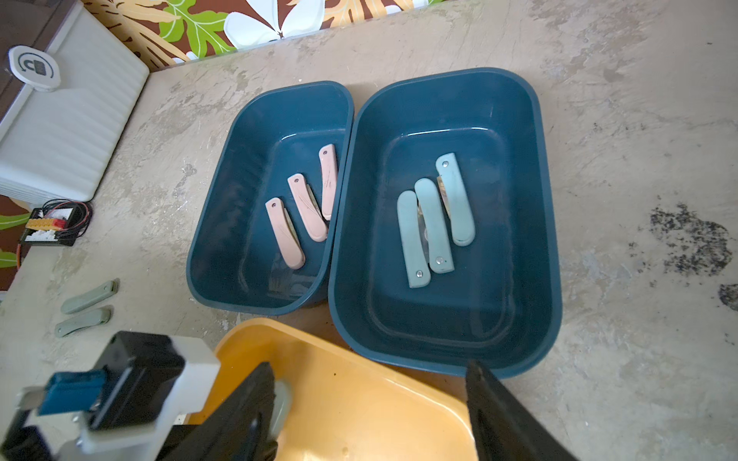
the point at (562, 196) camera distance (centimetres) ... 24.7
the point at (466, 98) depth value (centimetres) ... 26.4
the point at (584, 279) depth from viewpoint (centimetres) ... 22.1
the point at (472, 342) distance from viewpoint (centimetres) ... 22.5
the point at (642, 165)–the point at (466, 98) distance (centimetres) ... 16.8
